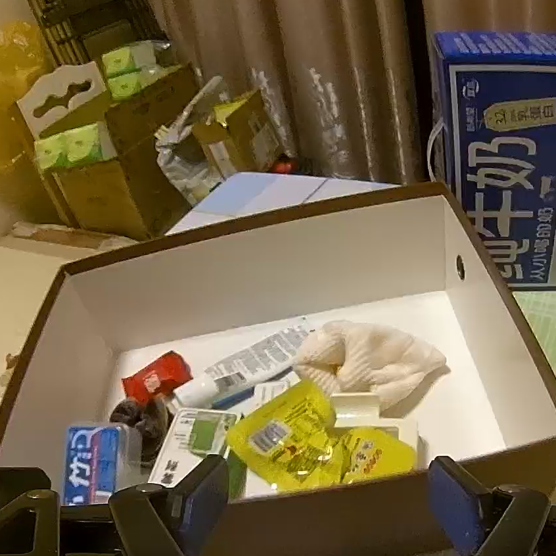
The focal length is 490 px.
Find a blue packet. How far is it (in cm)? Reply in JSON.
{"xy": [91, 463], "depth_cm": 31.7}
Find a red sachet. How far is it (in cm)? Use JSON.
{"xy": [152, 378], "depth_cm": 40.3}
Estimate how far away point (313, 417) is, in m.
0.330
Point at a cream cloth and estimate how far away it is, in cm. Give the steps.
Position in the image: (372, 360)
Edge pixels: (305, 338), (423, 383)
Size in the image = √((423 − 305)² + (383 − 338)²) = 126 px
True size ≈ 9.5 cm
Distance from the camera = focal length × true size ÷ size in the image = 490 × 9.5 ÷ 126 = 36.9 cm
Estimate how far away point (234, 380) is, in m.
0.395
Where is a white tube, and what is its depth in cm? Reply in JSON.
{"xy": [251, 363], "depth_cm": 41.1}
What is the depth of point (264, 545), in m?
0.251
